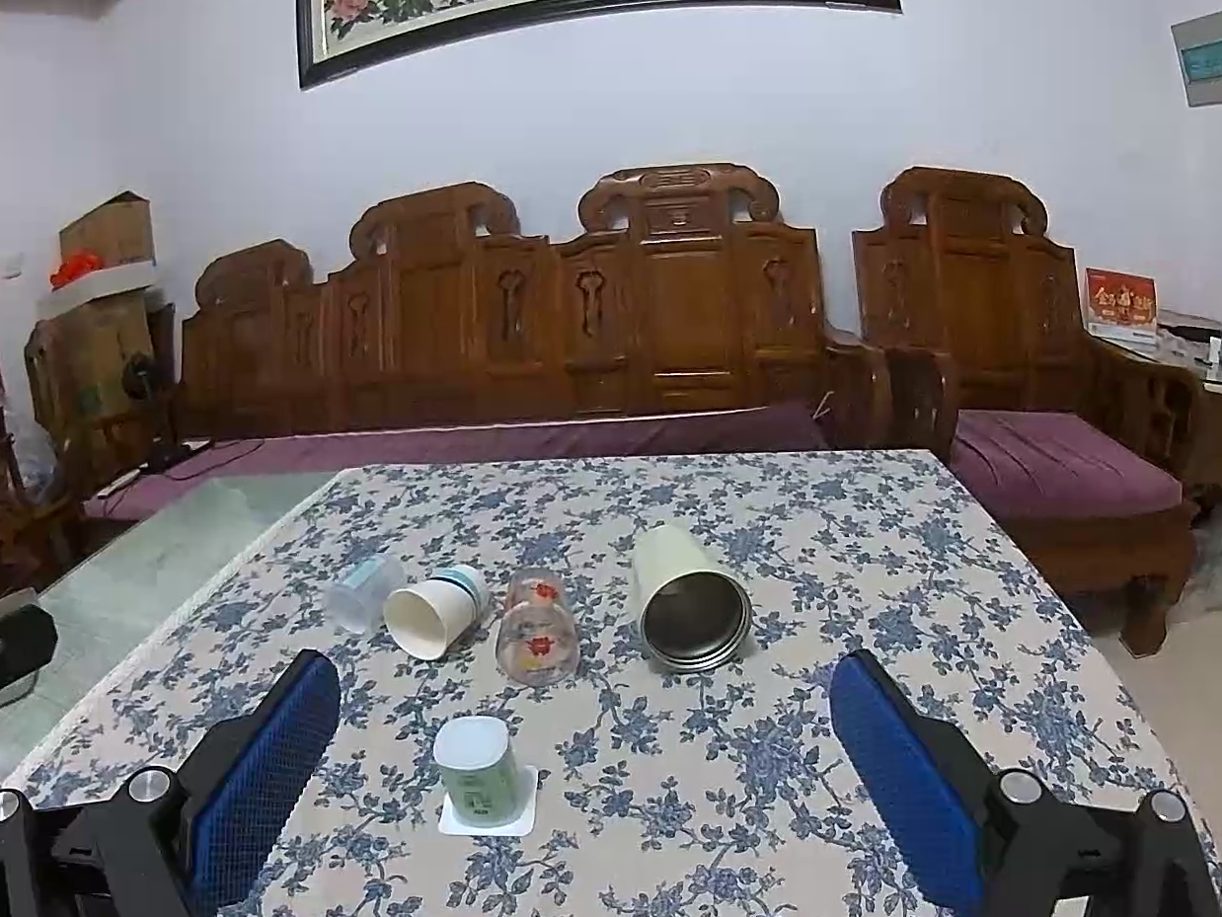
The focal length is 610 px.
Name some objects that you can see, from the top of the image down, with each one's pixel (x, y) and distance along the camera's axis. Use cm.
- cardboard box: [118, 230], 163.3 cm
- wooden sofa: [681, 288], 150.2 cm
- cardboard box: [82, 353], 152.0 cm
- wooden armchair: [1078, 445], 102.5 cm
- clear plastic cup: [356, 600], 54.9 cm
- white paper cup: [691, 614], 47.8 cm
- white paper cup: [424, 618], 51.5 cm
- clear glass cup: [537, 642], 51.9 cm
- white paper cup: [474, 755], 33.7 cm

